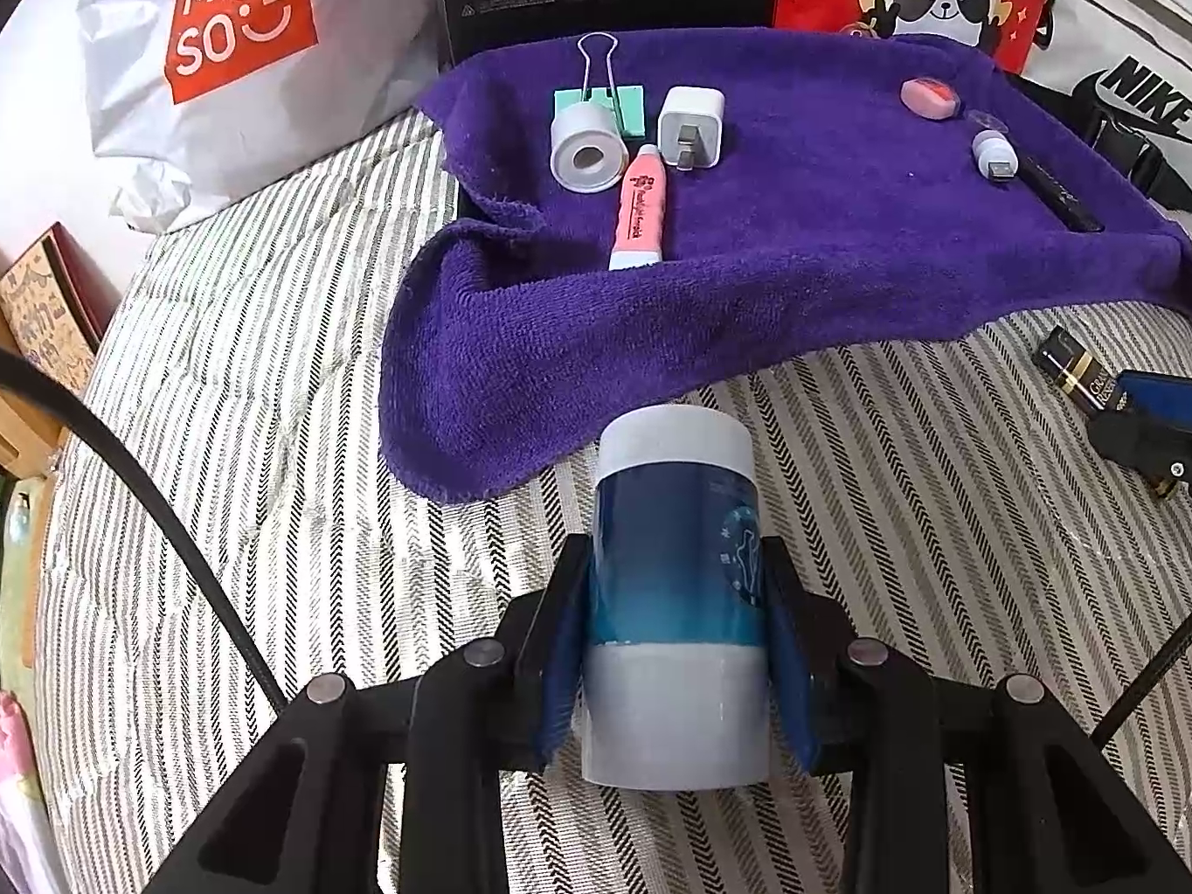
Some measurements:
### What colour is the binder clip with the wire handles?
The binder clip is mint green.

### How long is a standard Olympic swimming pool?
A standard Olympic swimming pool is 50 metres long.

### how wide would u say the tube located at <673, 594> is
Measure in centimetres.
~3.2 cm

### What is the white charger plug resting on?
The purple towel

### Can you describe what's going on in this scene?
A black gripper is positioned around a white and blue cylindrical container on a striped fabric surface. Behind it lies a towel with several small items on it, including a charger plug, a binder clip and a small tube. Bags stand around the back of the scene.

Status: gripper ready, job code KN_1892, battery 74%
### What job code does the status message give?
KN_1892

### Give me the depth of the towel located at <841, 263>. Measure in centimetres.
~13.5 cm

